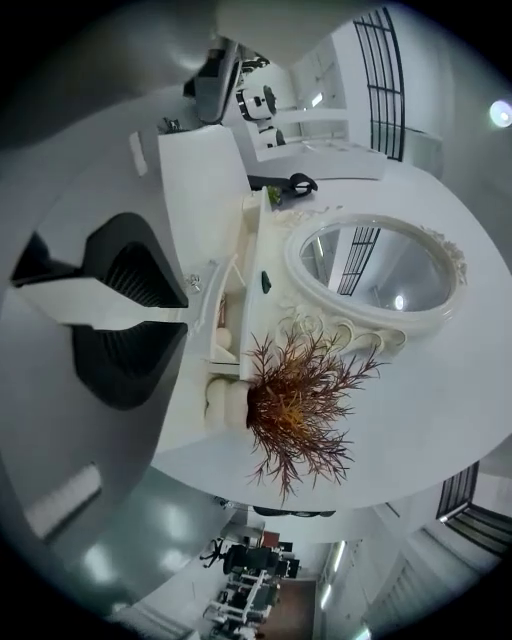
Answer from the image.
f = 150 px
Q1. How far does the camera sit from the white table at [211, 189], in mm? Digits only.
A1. 297

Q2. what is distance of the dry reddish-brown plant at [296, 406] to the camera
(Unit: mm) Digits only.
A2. 192

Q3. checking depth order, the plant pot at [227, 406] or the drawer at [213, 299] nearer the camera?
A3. drawer

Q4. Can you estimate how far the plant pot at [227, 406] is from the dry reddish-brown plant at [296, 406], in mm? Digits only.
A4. 118

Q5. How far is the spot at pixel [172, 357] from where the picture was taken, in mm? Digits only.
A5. 84

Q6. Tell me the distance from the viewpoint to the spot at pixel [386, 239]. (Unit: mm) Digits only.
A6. 452

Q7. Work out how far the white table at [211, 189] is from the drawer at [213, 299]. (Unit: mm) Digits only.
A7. 324

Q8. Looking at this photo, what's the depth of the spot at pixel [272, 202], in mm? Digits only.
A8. 627

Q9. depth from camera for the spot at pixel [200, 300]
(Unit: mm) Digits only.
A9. 180

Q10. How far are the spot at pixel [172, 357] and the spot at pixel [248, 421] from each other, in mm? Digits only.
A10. 210

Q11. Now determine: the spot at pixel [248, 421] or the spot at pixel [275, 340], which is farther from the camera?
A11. spot at pixel [275, 340]

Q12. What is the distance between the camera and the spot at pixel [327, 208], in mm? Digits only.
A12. 533

